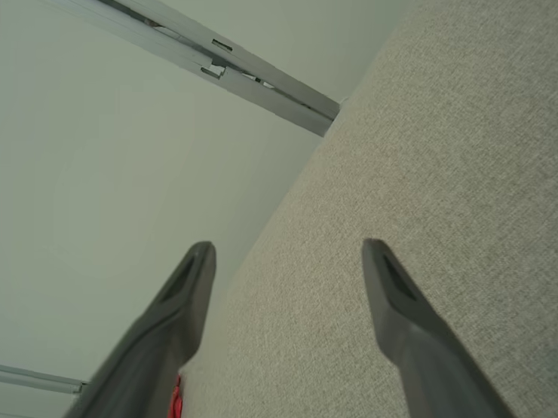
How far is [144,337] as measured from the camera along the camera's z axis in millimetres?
74

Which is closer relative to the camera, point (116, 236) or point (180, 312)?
point (180, 312)

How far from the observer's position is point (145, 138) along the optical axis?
646 mm

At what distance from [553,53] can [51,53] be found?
2.015 feet

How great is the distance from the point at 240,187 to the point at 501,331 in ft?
1.983

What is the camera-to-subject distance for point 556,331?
0.437ft

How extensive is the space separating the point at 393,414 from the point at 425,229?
9.6 centimetres

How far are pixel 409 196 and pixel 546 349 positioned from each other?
0.358ft

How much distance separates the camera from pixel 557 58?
173 mm

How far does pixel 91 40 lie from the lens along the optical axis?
1.783ft

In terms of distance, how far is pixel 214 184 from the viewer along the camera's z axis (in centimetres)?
71.2

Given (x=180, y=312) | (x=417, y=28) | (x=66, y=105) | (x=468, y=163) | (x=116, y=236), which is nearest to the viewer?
(x=180, y=312)

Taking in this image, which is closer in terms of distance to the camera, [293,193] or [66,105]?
[293,193]

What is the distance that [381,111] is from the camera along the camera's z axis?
0.292 m

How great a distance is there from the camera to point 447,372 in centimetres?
6.7

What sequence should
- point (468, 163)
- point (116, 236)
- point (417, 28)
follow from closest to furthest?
point (468, 163) < point (417, 28) < point (116, 236)

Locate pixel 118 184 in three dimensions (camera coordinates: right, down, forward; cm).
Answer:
(-29.9, -4.6, 68.3)

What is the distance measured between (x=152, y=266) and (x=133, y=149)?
0.269 metres

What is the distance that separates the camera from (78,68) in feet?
1.844

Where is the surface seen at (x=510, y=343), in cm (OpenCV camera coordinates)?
(9.2, 5.3, 14.5)

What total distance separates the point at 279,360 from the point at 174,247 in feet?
1.765

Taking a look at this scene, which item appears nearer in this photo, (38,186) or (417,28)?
(417,28)

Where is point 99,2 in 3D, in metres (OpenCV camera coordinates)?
(-0.249, -0.287, 0.513)
